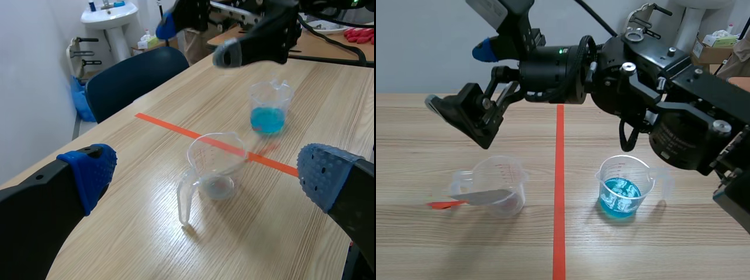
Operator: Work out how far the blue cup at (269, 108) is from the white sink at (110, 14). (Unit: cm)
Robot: 241.1 centimeters
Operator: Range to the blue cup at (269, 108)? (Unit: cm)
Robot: 47.0 centimeters
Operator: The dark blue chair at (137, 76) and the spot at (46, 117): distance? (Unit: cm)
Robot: 89.6 centimeters
